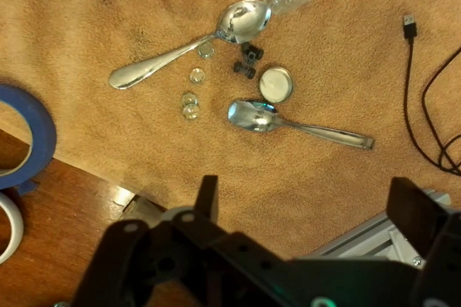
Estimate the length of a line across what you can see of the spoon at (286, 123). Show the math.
Real span ~ 19.7 cm
Edge pixels: (228, 110), (373, 143)
Span in pixels = sqrt((373 - 228)**2 + (143 - 110)**2) = 149 px
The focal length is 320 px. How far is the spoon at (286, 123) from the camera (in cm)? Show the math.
Depth = focal length * real span / span in pixels = 320 * 19.7 / 149 = 42.3 cm
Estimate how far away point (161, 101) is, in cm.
36.5
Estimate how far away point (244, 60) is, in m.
0.377
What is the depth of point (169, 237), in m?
0.112
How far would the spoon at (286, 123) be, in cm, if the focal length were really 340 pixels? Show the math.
Depth = focal length * real span / span in pixels = 340 * 19.7 / 149 = 45.0 cm
